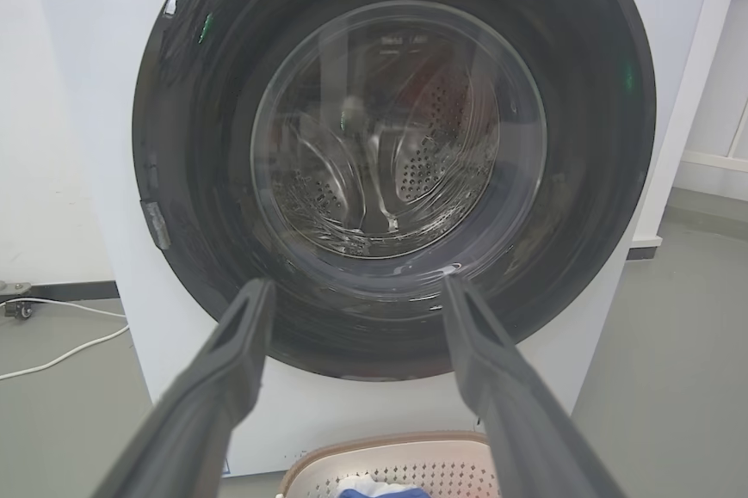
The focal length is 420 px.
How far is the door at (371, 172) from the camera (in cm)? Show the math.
Real size ≈ 48.6 cm
Endpoints: (136, 172), (646, 172)
Apparent size = 646 - 136 = 510 px
Distance from the camera = focal length × real size / apparent size = 420 × 48.6 / 510 = 40.0 cm
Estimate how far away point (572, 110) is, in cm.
40.5
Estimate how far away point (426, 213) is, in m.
0.512
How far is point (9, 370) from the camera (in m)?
0.854
